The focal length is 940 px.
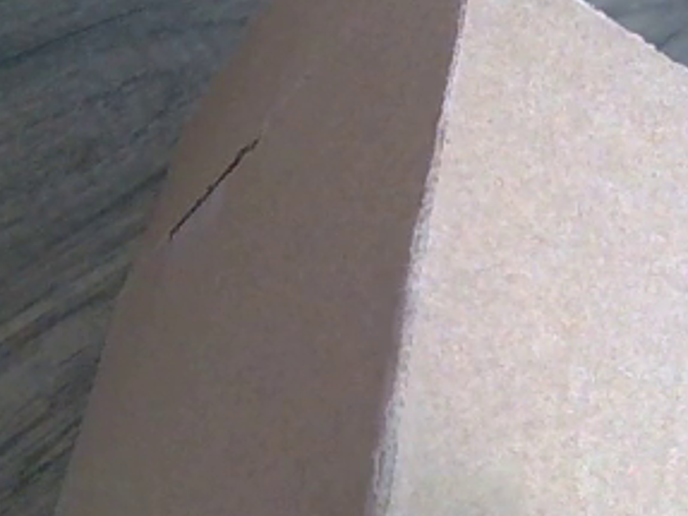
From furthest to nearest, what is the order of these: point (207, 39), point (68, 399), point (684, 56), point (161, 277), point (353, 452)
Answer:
point (684, 56), point (207, 39), point (68, 399), point (161, 277), point (353, 452)

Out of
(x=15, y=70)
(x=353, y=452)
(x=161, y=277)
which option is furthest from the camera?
(x=15, y=70)

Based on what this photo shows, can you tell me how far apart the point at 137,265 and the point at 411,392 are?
17.8cm

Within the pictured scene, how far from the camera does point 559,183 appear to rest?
0.100 metres

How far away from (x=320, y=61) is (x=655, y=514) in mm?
84

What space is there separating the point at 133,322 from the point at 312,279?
0.401 feet

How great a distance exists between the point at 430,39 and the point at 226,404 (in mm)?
57

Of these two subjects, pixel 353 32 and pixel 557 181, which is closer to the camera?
pixel 557 181

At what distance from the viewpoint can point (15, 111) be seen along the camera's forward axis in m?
0.267

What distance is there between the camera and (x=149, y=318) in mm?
208

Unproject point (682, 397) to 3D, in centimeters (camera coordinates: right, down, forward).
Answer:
(3.8, 1.6, 10.4)

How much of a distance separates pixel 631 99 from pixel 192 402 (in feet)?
0.265

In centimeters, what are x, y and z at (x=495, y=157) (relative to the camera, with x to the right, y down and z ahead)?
(1.6, -1.0, 9.7)

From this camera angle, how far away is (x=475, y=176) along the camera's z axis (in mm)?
95

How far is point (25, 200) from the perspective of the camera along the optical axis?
0.855 feet

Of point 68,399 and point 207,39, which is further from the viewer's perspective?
point 207,39

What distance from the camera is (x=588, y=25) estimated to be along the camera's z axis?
0.348 feet

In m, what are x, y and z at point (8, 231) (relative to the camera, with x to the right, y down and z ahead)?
(-0.090, -0.007, 0.256)

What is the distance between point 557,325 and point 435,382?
1.7cm

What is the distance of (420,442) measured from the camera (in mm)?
86

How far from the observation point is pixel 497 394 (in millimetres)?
92

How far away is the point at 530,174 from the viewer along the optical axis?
0.099 m

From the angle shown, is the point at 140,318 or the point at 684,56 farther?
the point at 684,56
